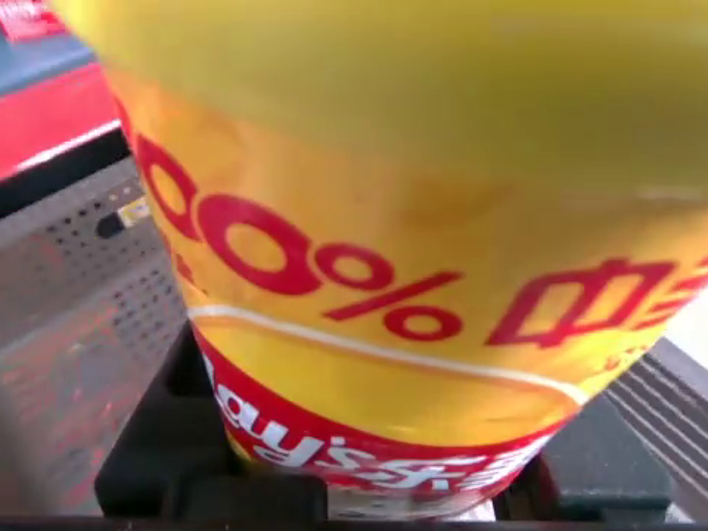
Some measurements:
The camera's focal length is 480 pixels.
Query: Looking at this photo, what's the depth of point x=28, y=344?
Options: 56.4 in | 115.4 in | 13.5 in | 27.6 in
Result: 13.5 in
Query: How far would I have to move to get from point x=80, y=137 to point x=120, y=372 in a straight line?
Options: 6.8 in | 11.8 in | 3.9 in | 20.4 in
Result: 6.8 in
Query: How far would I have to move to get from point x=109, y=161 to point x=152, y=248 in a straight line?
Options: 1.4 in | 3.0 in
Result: 3.0 in
